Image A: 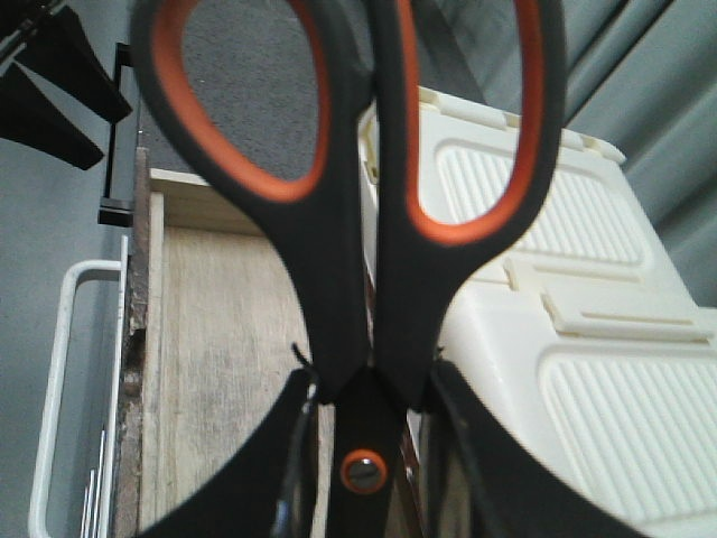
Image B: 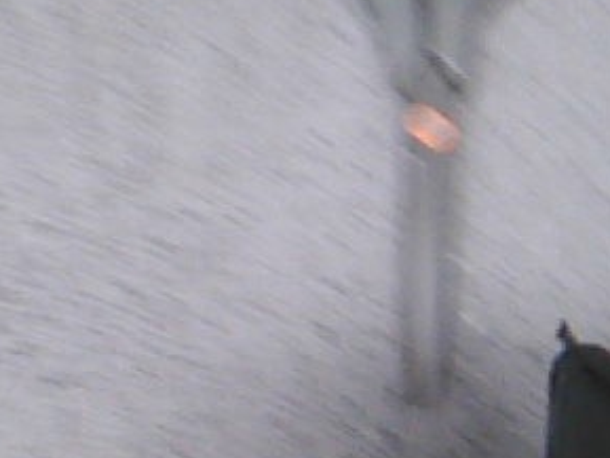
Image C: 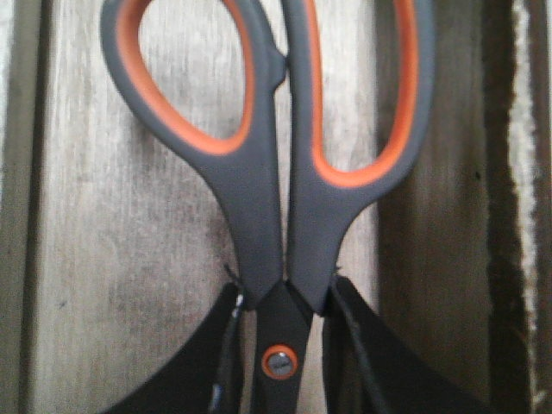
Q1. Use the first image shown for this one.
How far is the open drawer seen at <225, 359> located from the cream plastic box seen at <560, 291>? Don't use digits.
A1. twenty-three centimetres

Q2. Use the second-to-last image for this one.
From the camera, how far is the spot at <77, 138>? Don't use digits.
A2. thirty centimetres

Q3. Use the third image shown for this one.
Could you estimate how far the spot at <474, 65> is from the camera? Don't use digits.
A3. twelve centimetres

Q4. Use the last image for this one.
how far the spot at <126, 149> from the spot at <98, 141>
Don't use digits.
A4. one centimetre

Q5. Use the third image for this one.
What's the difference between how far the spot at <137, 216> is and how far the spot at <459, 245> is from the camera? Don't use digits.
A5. two centimetres

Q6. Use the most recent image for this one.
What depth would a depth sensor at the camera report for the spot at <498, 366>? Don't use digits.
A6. eleven centimetres

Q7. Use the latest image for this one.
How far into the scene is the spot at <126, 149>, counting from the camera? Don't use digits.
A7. fifteen centimetres

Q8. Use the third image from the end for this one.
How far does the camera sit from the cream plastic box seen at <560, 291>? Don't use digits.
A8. thirty-three centimetres

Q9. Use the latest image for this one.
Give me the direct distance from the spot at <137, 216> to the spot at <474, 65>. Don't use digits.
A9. twelve centimetres

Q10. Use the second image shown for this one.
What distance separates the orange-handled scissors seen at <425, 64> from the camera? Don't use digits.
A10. thirty-one centimetres

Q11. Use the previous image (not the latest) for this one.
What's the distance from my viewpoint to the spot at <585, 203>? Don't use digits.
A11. thirty centimetres

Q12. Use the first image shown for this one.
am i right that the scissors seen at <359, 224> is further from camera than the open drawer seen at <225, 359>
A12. no

